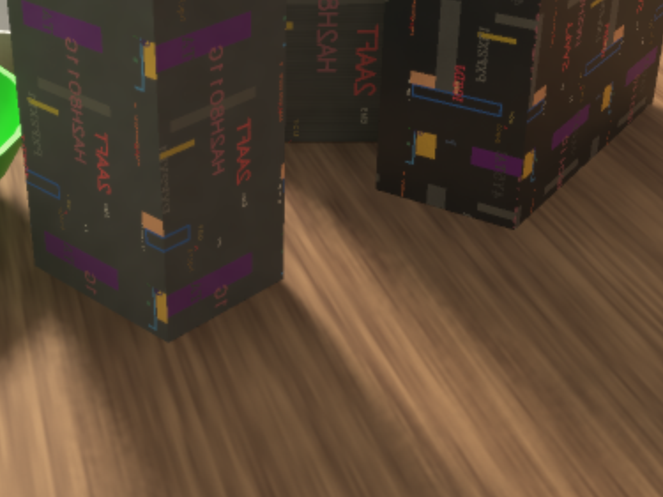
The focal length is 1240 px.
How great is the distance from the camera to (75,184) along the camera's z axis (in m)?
0.43

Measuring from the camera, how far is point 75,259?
0.45 meters

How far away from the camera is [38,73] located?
0.42 m

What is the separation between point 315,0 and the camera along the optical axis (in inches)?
21.45

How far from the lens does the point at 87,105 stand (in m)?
0.41

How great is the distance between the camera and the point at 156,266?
42.0 cm

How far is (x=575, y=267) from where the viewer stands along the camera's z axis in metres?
0.49

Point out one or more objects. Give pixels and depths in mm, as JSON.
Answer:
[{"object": "box", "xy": [522, 48], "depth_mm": 475}]
